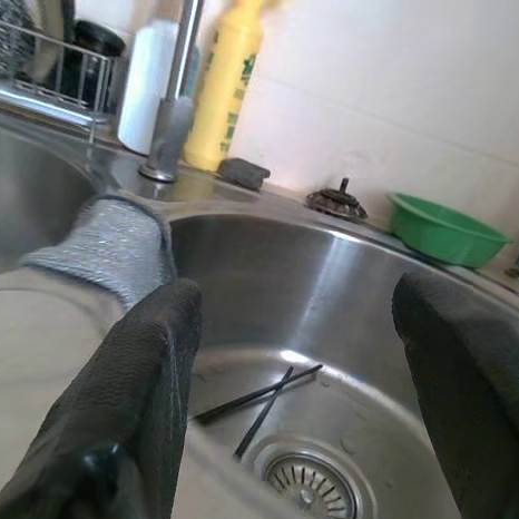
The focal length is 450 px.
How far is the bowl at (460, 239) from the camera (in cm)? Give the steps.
Actual size ~ 12.5 cm
Edge pixels: (393, 215), (497, 253)
Size in the image = sqrt((497 - 393)**2 + (253 - 215)**2) = 111 px
Distance from the camera = focal length * actual size / size in the image = 450 * 12.5 / 111 = 50.7 cm
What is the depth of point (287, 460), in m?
0.43
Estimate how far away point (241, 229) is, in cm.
45.2
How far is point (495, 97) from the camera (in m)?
0.55
